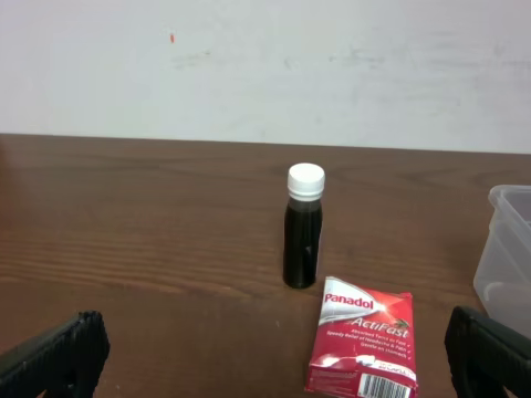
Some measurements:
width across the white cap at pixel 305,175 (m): 0.028
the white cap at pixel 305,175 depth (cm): 28.7
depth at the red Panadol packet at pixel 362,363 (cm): 23.2
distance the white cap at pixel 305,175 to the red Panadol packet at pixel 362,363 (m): 0.141
